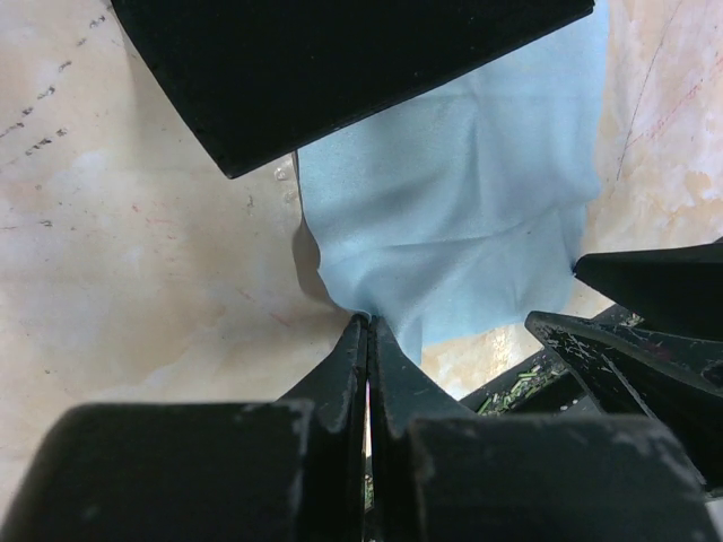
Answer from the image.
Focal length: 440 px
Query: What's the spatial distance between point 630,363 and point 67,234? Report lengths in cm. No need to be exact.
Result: Approx. 17 centimeters.
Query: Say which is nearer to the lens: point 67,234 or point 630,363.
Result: Point 67,234.
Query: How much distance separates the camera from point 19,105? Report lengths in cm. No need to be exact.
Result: Approx. 10 centimeters.
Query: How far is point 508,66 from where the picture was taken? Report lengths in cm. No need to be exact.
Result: Approx. 16 centimeters.
